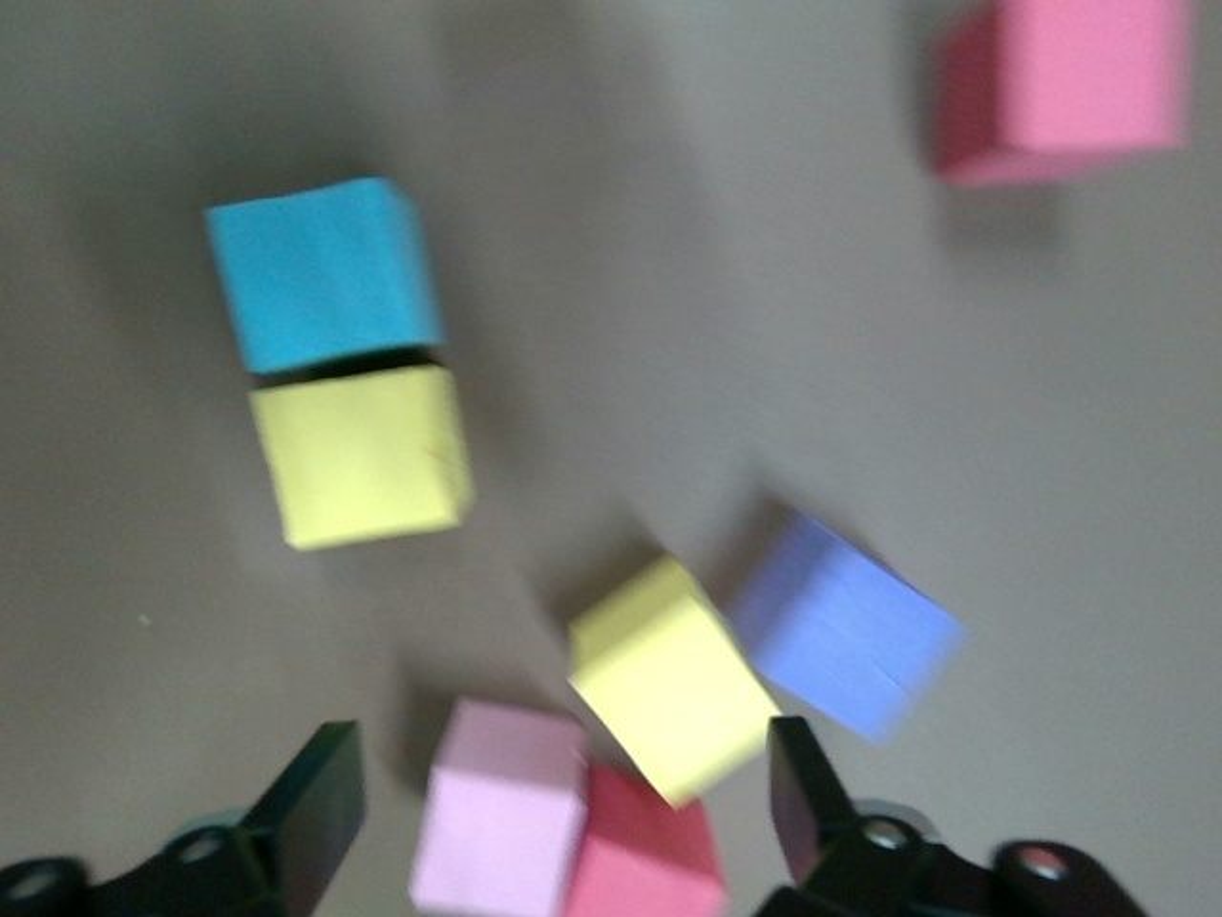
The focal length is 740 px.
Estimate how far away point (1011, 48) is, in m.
0.265
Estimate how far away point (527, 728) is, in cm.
34.0
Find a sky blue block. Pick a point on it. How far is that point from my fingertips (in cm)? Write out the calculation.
Where the fingertips would meet: at (566, 730), depth ≈ 16.4 cm
Sky blue block: at (325, 266), depth ≈ 26.4 cm
Forward = object depth − fingertip depth = 26.4 − 16.4 = 10.0 cm
Right of the fingertips ≈ -9.3 cm
Down from the fingertips ≈ -13.0 cm
Total distance = √(forward² + right² + down²) = √(10.0² + (-9.3)² + (-13.0)²) = 18.9 cm
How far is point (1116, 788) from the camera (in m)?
0.377
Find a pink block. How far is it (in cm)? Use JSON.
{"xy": [1058, 90], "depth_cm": 26.8}
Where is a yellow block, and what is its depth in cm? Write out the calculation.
Location: (663, 677)
Edge pixels: (609, 598), (731, 769)
Span in pixels = √((731 − 609)² + (769 − 598)²) = 210 px
Real span ≈ 9.0 cm
Distance = focal length × real span / span in pixels = 740 × 9.0 / 210 = 31.7 cm
